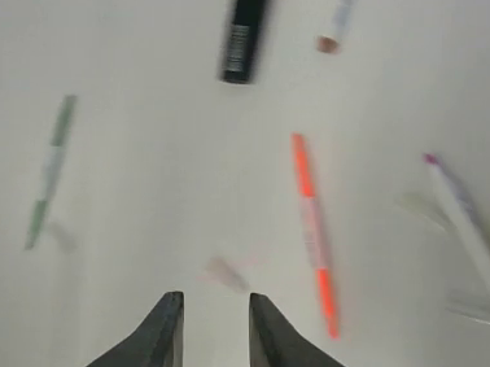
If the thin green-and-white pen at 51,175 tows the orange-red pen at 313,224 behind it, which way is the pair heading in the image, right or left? left
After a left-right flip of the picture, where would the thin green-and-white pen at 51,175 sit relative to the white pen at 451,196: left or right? right
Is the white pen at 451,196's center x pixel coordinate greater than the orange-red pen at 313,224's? yes
